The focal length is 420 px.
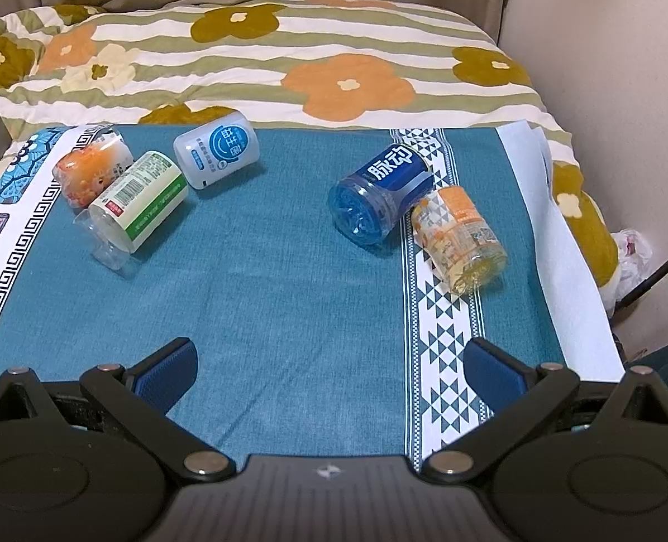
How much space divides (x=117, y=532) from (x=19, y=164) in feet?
1.862

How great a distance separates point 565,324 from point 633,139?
26.58 inches

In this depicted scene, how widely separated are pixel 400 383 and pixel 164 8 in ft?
4.537

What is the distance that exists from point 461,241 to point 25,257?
41.7 centimetres

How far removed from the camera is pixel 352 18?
3.249 ft

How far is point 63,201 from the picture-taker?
0.388 m

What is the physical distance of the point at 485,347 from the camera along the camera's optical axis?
4.86 inches

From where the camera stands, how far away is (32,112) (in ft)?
2.550

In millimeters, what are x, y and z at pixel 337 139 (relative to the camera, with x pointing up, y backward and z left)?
(148, -454, -4)

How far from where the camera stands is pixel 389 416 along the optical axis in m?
0.285

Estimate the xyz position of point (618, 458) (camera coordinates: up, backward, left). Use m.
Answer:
(-0.031, -0.050, -0.045)

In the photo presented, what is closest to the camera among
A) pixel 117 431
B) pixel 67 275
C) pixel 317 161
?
pixel 117 431

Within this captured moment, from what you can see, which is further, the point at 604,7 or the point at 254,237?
the point at 604,7

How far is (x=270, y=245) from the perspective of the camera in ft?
1.200

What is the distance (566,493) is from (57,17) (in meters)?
1.713

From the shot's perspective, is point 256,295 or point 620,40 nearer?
point 256,295

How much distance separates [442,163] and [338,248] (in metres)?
0.167

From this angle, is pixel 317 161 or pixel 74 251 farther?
pixel 317 161

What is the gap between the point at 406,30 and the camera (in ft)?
3.224

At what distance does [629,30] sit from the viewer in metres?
0.600

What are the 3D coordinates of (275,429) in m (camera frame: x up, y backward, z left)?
(-0.112, -0.276, 0.041)

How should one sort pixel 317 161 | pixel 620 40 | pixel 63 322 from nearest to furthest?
pixel 63 322 → pixel 317 161 → pixel 620 40

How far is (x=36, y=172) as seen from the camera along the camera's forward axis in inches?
16.23
